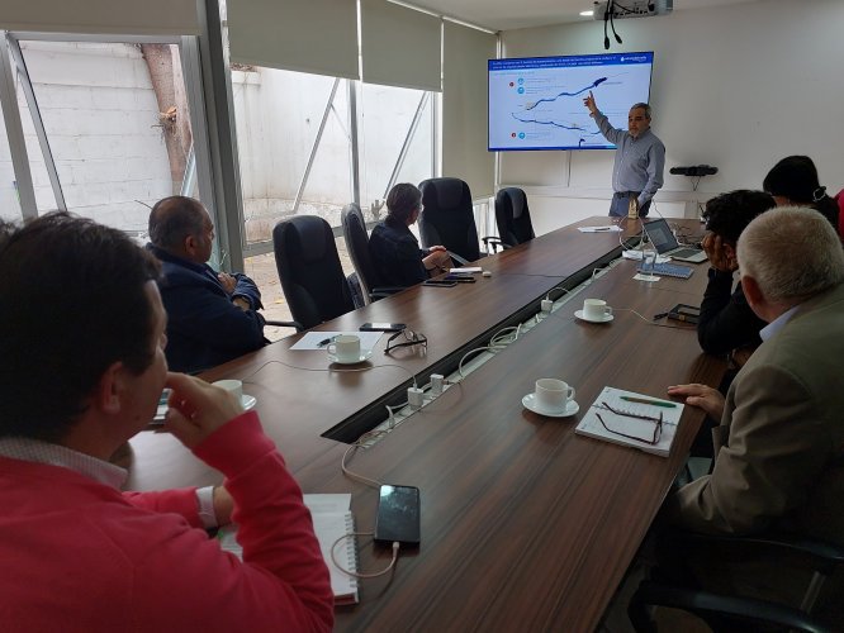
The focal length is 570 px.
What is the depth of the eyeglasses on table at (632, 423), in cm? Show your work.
Endpoints: (595, 414), (661, 432)
Actual size ≈ 17.3 cm
Size in the image = sqrt((661 - 595)^2 + (432 - 414)^2) = 68 px
Distance from the camera = focal length * actual size / size in the image = 570 * 17.3 / 68 = 145.0 cm
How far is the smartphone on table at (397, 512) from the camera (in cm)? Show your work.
Endpoints: (403, 485), (403, 548)
Actual size ≈ 12.2 cm
Size in the image = 548 - 485 = 63 px
Distance from the camera = focal length * actual size / size in the image = 570 * 12.2 / 63 = 110.4 cm
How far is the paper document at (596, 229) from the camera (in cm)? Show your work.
Endpoints: (578, 229), (620, 228)
Actual size ≈ 33.6 cm
Size in the image = sqrt((620 - 578)^2 + (229 - 228)^2) = 42 px
Distance from the camera = focal length * actual size / size in the image = 570 * 33.6 / 42 = 456.0 cm
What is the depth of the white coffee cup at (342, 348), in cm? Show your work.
Endpoints: (327, 348), (361, 348)
Actual size ≈ 11.0 cm
Size in the image = 361 - 327 = 34 px
Distance from the camera = focal length * actual size / size in the image = 570 * 11.0 / 34 = 184.4 cm
